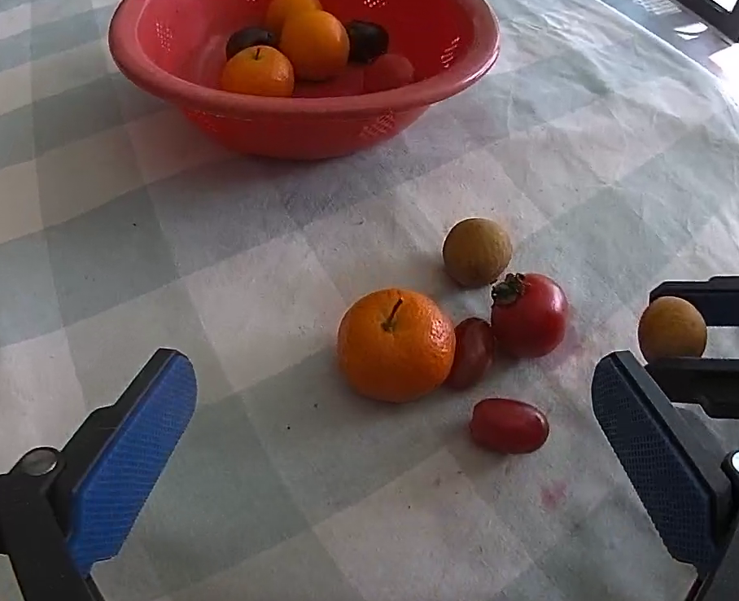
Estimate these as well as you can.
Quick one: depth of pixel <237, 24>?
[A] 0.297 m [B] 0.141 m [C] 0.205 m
A
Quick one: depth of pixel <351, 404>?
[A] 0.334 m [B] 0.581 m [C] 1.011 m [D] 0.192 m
D
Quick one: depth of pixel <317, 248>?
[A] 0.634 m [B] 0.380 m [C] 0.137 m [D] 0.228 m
D
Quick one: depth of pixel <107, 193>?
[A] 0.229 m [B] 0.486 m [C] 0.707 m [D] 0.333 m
A
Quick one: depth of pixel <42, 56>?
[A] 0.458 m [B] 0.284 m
B
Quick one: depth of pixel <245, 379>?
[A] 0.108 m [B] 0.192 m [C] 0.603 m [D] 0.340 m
B
